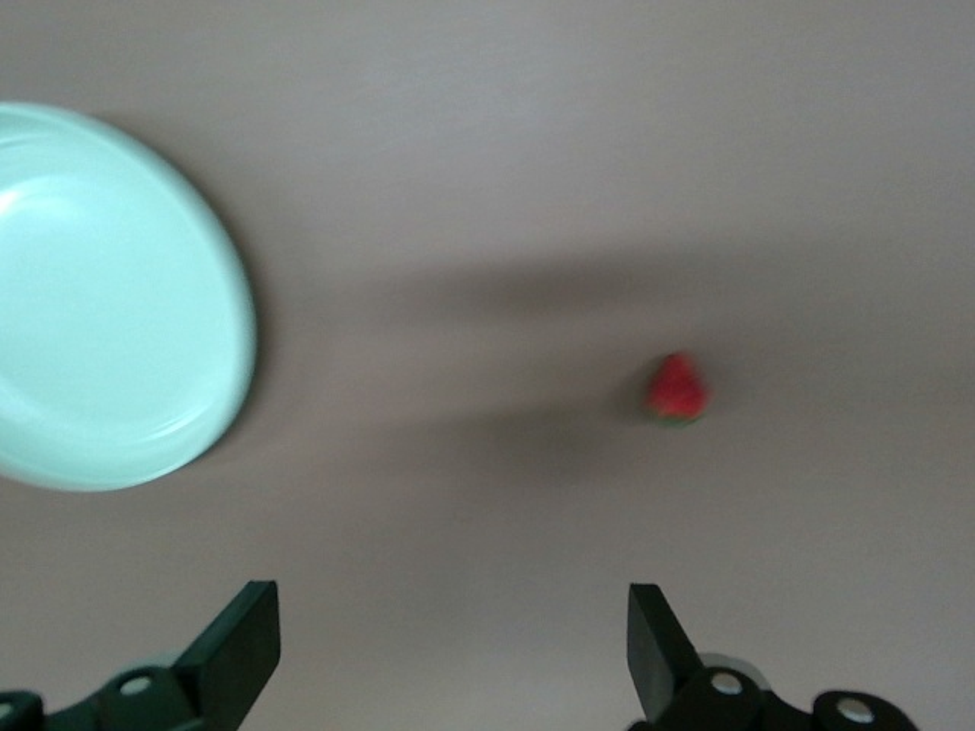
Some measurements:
Judging by the wrist camera, the tool tip reaches alignment with the mint-green plate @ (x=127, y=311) by moving up.
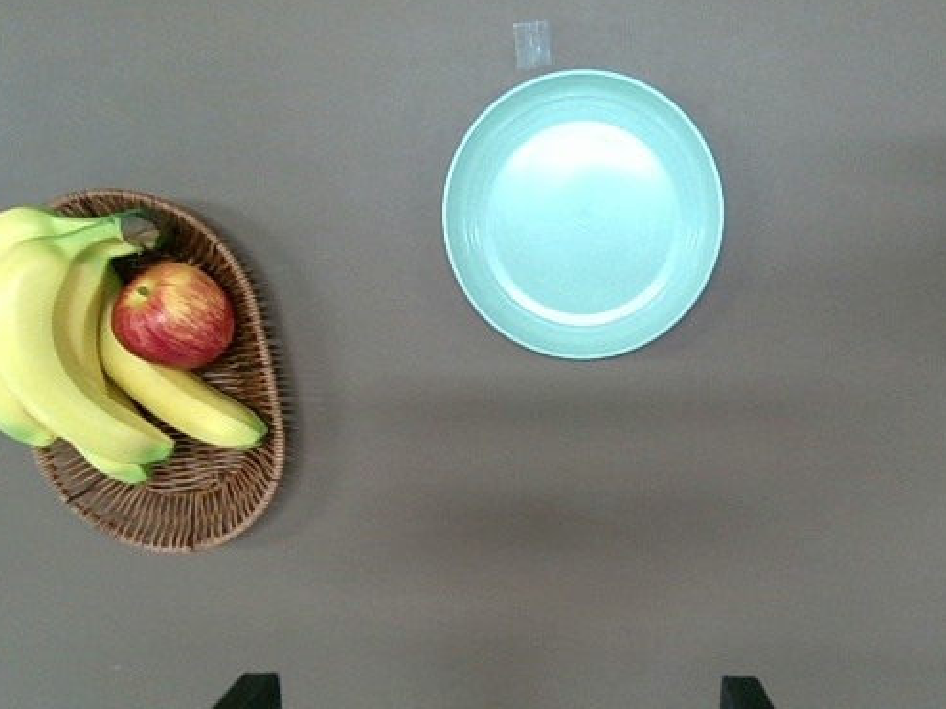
Judging by the wrist camera, the tool tip reaches alignment with the mint-green plate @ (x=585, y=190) by moving up.
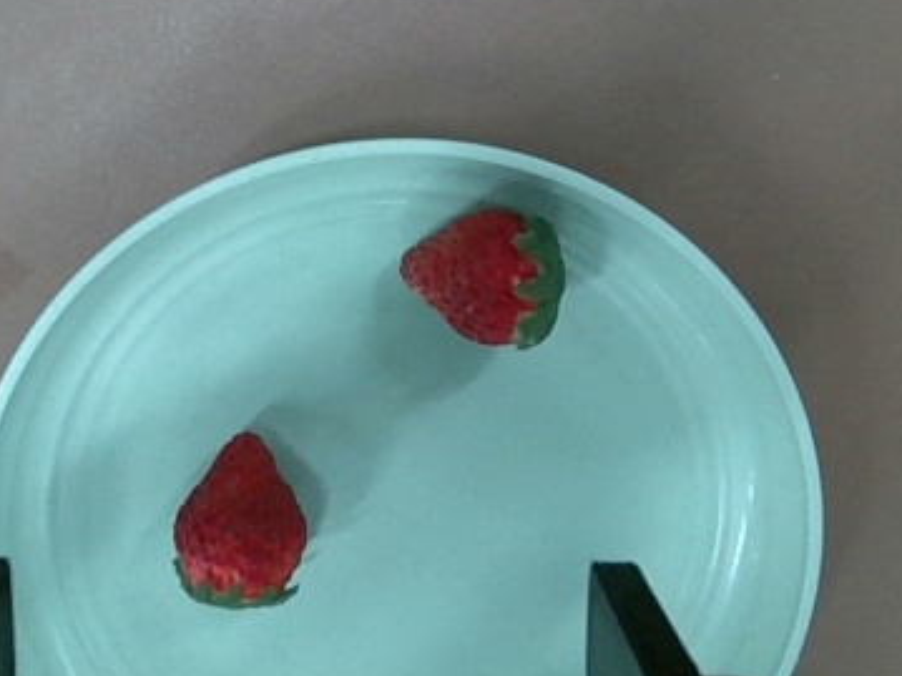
Judging by the wrist camera, the tool tip reaches alignment with the strawberry @ (x=488, y=272) by moving up.
